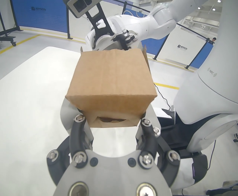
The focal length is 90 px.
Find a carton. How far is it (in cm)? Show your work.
Location: (111, 77)
Edge pixels: (68, 89), (154, 86)
Size in pixels = sqrt((154 - 68)^2 + (89 - 86)^2) = 86 px
Physical size: about 7.7 cm
Distance from the camera = focal length * physical size / size in pixels = 90 * 7.7 / 86 = 8.1 cm
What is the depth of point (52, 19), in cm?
225.3
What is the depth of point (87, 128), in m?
0.087
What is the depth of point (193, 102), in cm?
32.8
